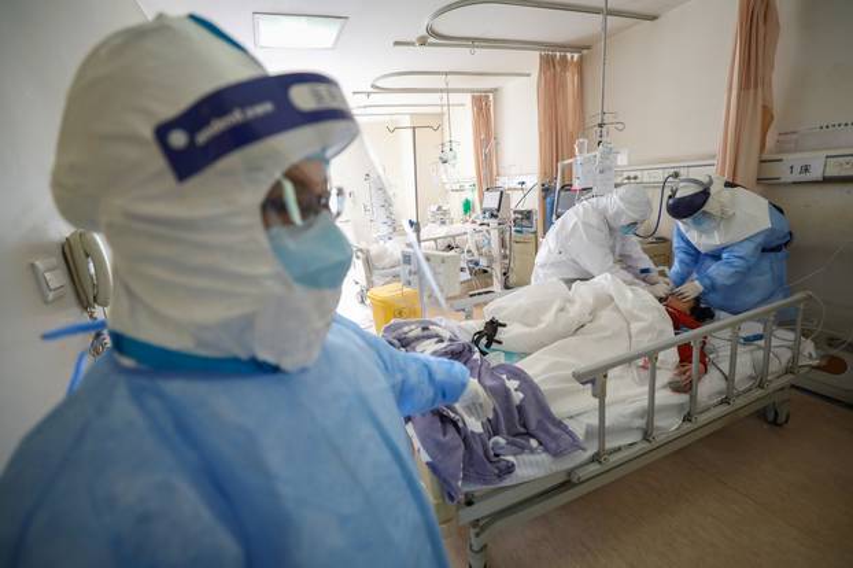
Going straight from the point at 173,266 to the blue surgical mask at 313,251 covers 142mm.
The distance between the lens and the wall-mounted telephone is 974mm.
The depth at the blue surgical mask at 313,251 is 532mm.
The point at 510,409 lies at a distance from the blue headband on face shield at 254,120 of about 847mm.
The blue headband on face shield at 254,120 lies at roughly 468mm from the camera.
From where the picture was taken, the point at 178,77 is about 460mm away.
